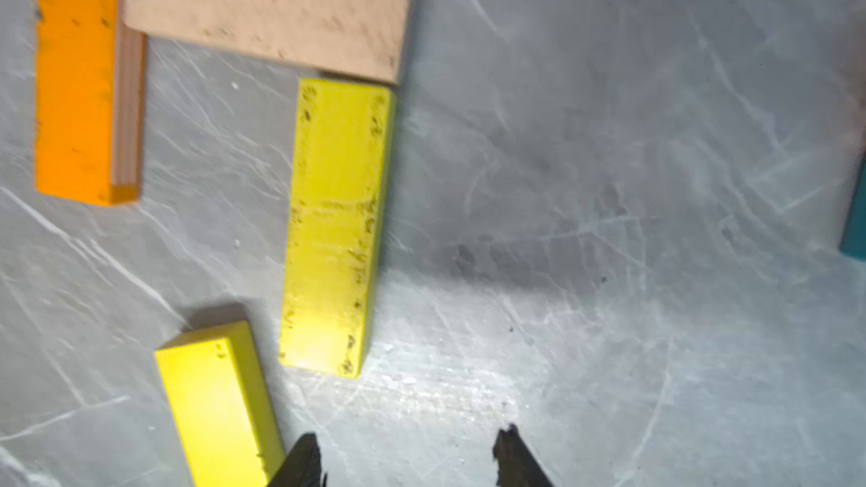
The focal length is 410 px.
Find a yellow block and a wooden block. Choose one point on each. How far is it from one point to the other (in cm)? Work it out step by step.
Yellow block: at (344, 112), depth ≈ 12.5 cm
Wooden block: at (291, 5), depth ≈ 12.2 cm
Gap across the image ≈ 3.3 cm
Depth gap = 12.5 - 12.2 = 0.3 cm
Straight-line distance = √(gap across the image² + depth gap²) = √(3.3² + 0.3²) = 3.3 cm
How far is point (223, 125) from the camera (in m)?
0.145
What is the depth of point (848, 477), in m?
0.140
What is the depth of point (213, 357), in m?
0.142
